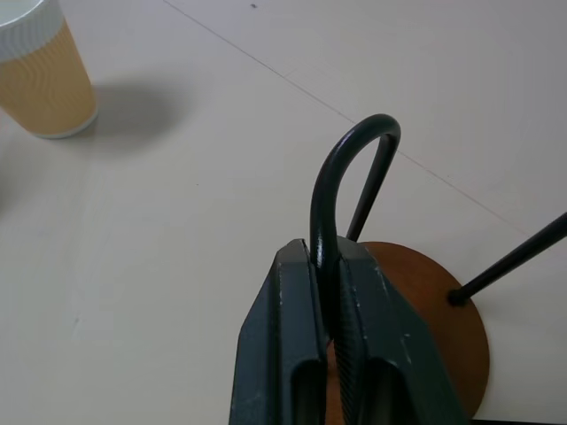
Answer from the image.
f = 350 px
How far away from the viewer does the spot at pixel 507,344 sit? [mm] approximately 196 millimeters
Would you say the spot at pixel 561,229 or the spot at pixel 505,379 is farther from the camera? the spot at pixel 505,379
Measure how much further back the spot at pixel 441,286 is relative to the spot at pixel 507,270. [mm] approximately 55 millimeters
